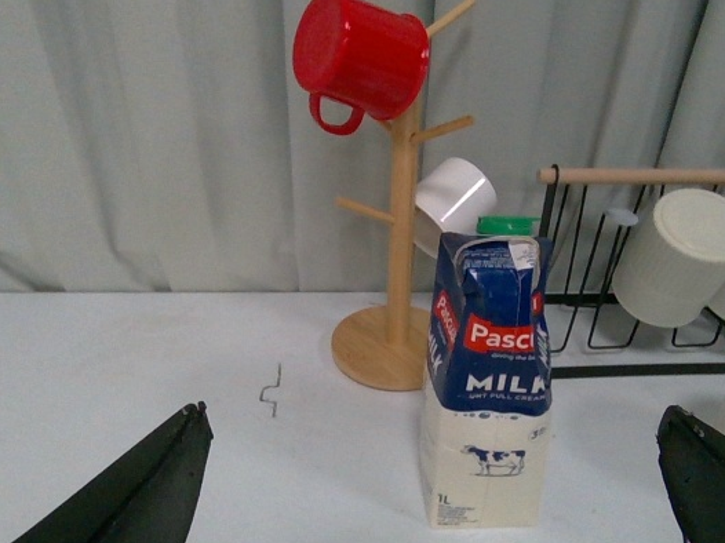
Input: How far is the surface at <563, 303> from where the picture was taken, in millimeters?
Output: 601 millimeters
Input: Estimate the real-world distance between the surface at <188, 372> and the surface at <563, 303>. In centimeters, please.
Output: 39.7 centimeters
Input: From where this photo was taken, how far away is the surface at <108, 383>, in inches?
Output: 19.2 inches
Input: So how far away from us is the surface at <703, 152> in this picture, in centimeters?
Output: 52.7 centimeters
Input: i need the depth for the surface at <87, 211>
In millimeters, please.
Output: 550 millimeters
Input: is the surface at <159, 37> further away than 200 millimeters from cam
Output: yes
